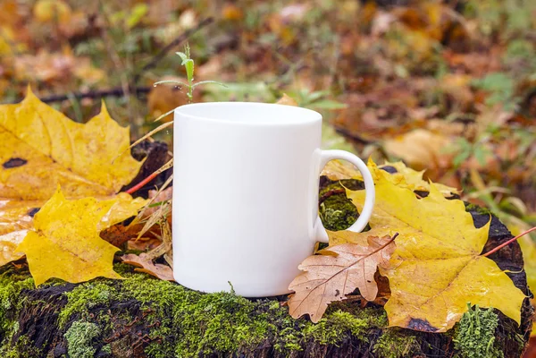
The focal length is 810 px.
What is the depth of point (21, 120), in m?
0.498
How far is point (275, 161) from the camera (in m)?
0.409
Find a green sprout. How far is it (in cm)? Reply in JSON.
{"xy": [188, 75], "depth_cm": 43.8}
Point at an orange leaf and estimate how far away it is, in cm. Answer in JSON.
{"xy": [339, 276], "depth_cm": 42.0}
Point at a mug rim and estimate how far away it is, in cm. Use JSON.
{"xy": [290, 110], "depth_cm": 45.4}
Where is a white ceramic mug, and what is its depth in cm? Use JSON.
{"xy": [249, 195], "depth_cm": 41.0}
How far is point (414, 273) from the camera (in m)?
0.430
